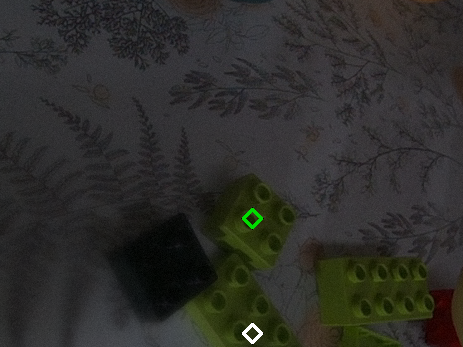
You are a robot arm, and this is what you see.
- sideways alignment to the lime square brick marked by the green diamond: Right 2 cm.
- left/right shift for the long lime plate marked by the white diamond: Right 2 cm.
